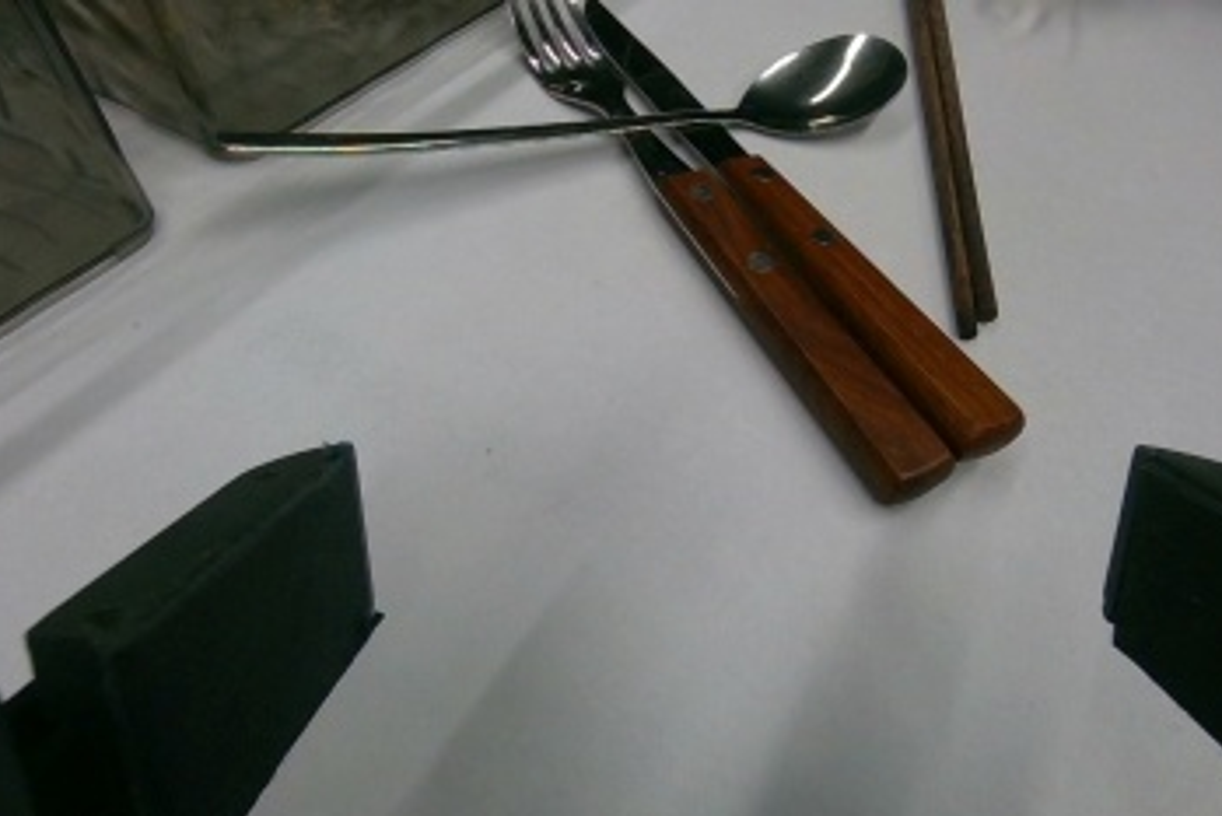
What's the knife seen at column 894, row 446's width? Roughly is fine. 15 mm.
How far are the spoon seen at column 831, row 82 and the knife seen at column 894, row 446 from each other? Roughly is fine. 125 mm.
Which object lies further away from the lens, the spoon or the knife seen at column 894, row 446? The spoon.
